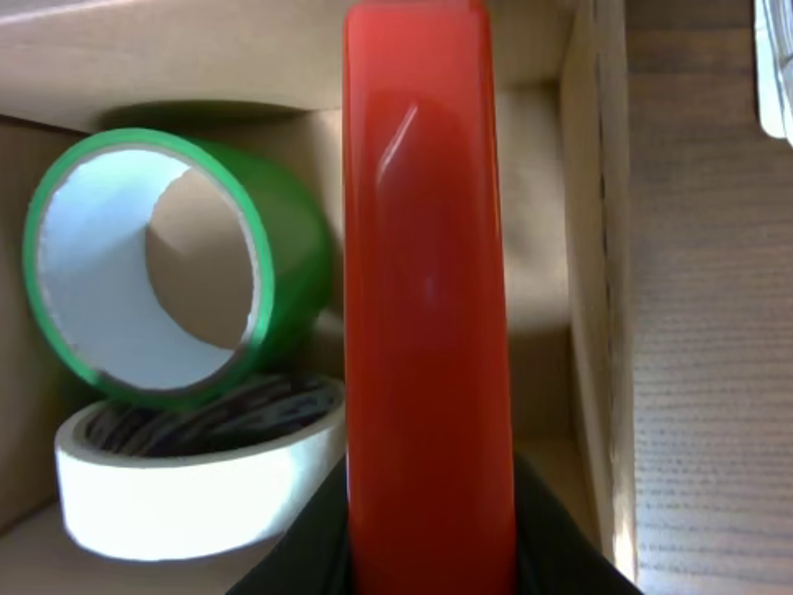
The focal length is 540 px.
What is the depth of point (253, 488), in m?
0.140
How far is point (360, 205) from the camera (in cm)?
7.3
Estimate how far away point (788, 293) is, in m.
0.187
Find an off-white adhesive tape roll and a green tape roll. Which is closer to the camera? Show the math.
Off-white adhesive tape roll: at (187, 485), depth ≈ 13.4 cm
Green tape roll: at (121, 341), depth ≈ 19.3 cm
Depths: 13.4 < 19.3
Closer: off-white adhesive tape roll
